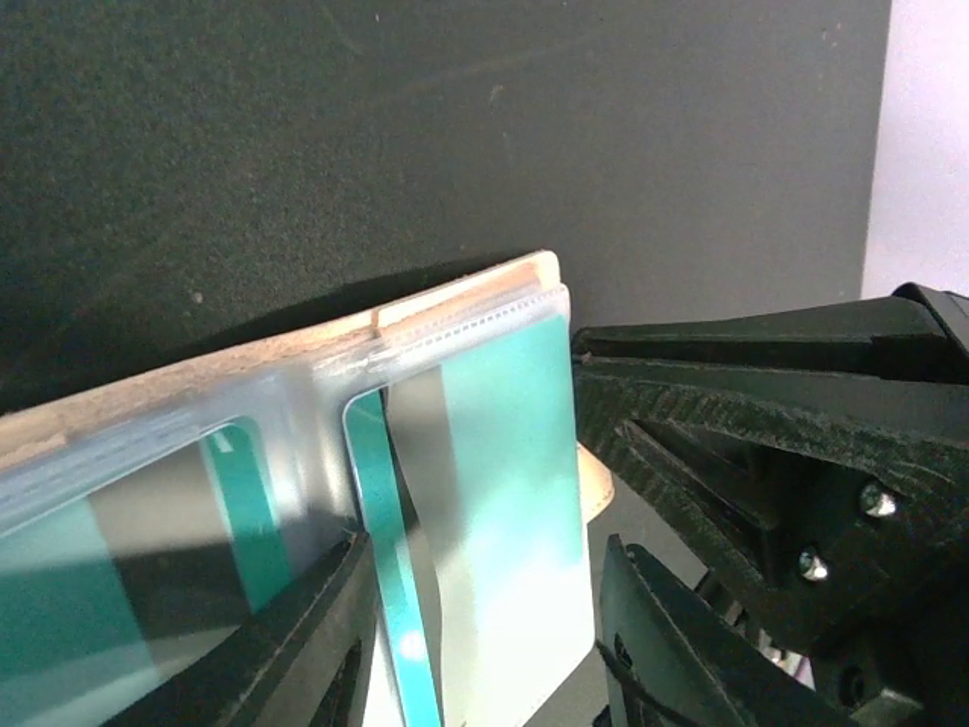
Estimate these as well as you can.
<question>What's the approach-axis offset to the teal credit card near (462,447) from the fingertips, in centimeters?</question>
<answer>Roughly 2.2 cm</answer>
